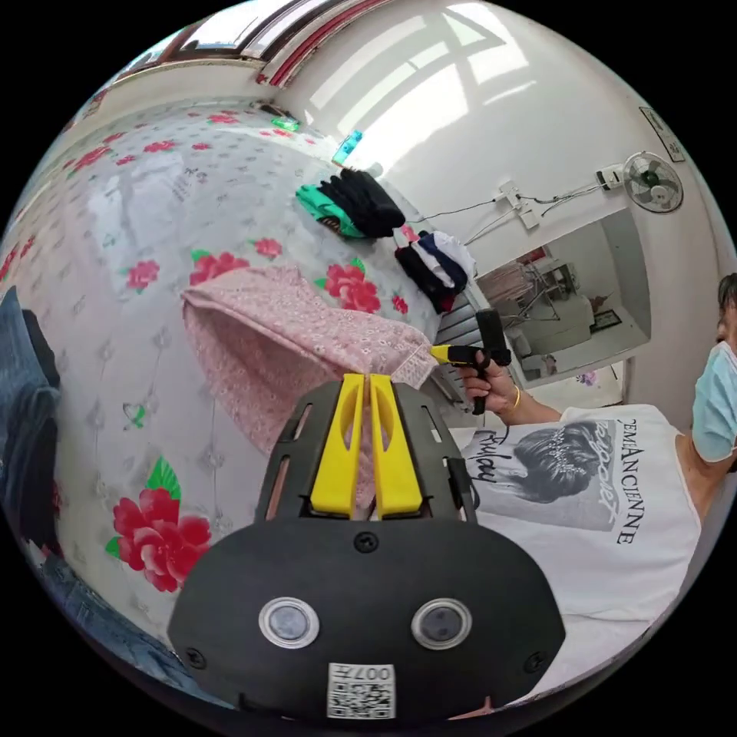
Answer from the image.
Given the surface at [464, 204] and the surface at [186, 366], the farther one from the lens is the surface at [464, 204].
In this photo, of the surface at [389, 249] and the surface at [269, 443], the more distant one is the surface at [389, 249].
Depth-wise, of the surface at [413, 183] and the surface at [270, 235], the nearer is the surface at [270, 235].
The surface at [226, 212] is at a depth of 44.9 centimeters.
